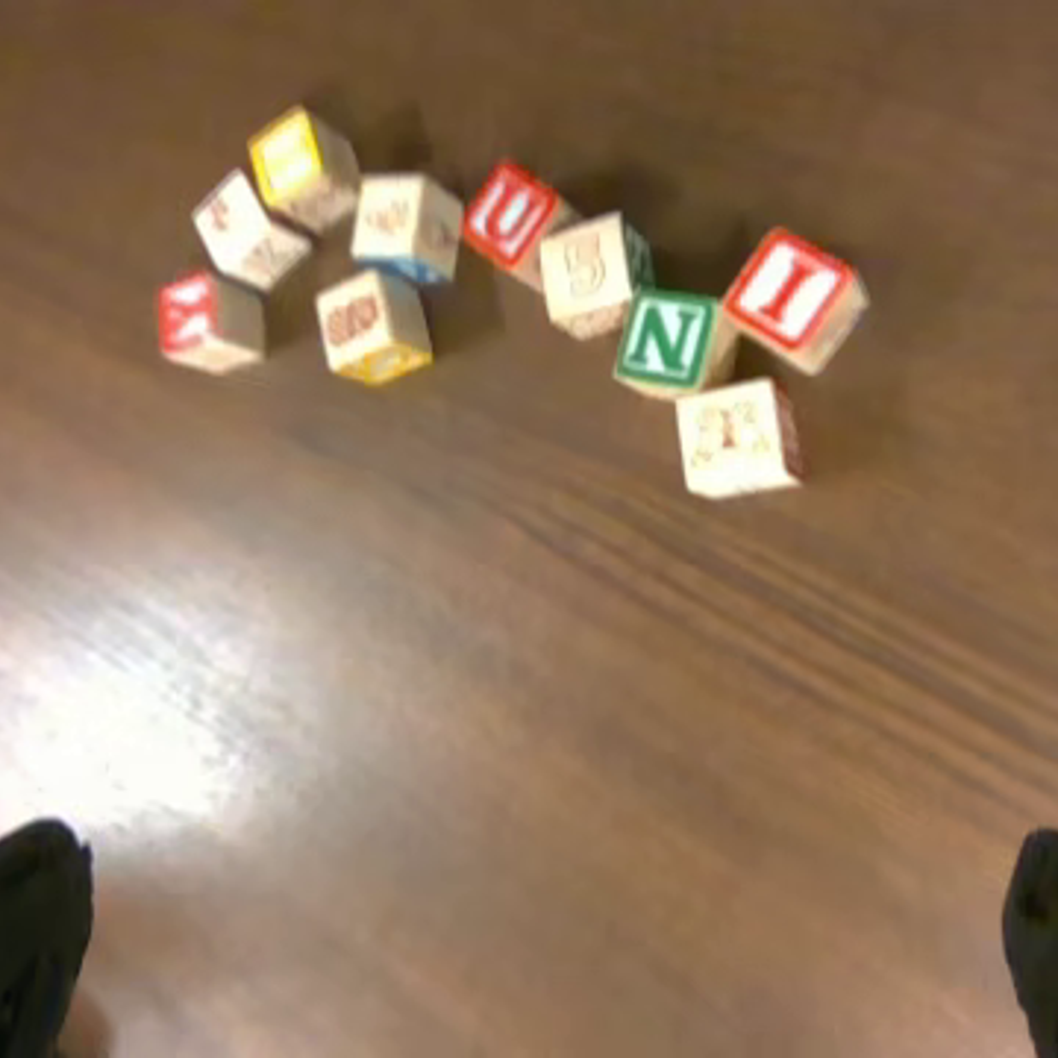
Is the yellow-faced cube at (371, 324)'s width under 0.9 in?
nope
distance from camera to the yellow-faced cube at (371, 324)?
roughly 35.5 cm
